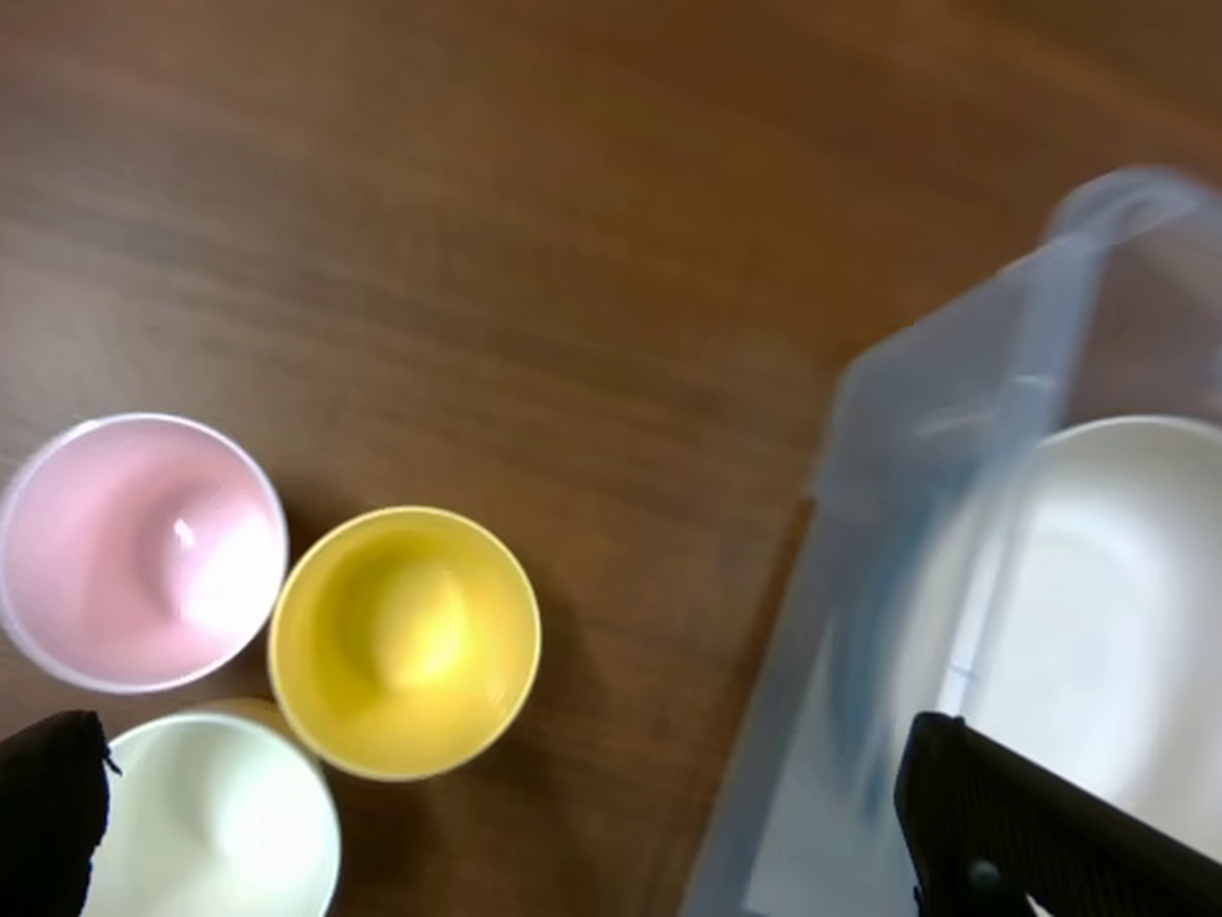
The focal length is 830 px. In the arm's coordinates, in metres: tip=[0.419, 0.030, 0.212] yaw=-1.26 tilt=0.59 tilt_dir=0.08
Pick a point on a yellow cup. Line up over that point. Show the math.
Yellow cup: at (408, 620)
Where the gripper would land: (413, 618)
Offset right in the picture ~ -0.002 m
Offset up in the picture ~ 0.000 m
Picture right, in the arm's axes = (cos(yaw), sin(yaw)) = (cos(-1.26), sin(-1.26)) = (0.306, -0.952)
Picture up, in the arm's axes = (-sin(yaw), cos(yaw)) = (0.952, 0.306)
Move = offset right * picture right + offset up * picture up = -0.002 * (0.306, -0.952) + 0.000 * (0.952, 0.306) = (-0.001, 0.002) m
New position = tip + move = (0.419, 0.030) + (-0.001, 0.002) = (0.418, 0.032) m
Distance to move = sqrt((-0.001)**2 + 0.002**2) = 0.002 m
Lined up before the move (within 0.02 m)? 0.002 < 0.02, so yes
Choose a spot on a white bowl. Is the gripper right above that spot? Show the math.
White bowl: at (220, 849)
Where the gripper would land: (413, 618)
Offset right in the picture ~ -0.067 m
Offset up in the picture ~ -0.080 m
Picture right, in the arm's axes = (cos(yaw), sin(yaw)) = (cos(-1.26), sin(-1.26)) = (0.306, -0.952)
Picture up, in the arm's axes = (-sin(yaw), cos(yaw)) = (0.952, 0.306)
Move = offset right * picture right + offset up * picture up = -0.067 * (0.306, -0.952) + (-0.080) * (0.952, 0.306) = (-0.097, 0.039) m
New position = tip + move = (0.419, 0.030) + (-0.097, 0.039) = (0.322, 0.069) m
Distance to move = sqrt((-0.097)**2 + 0.039**2) = 0.105 m
Lined up (within 0.02 m)? 0.105 >= 0.02, so no
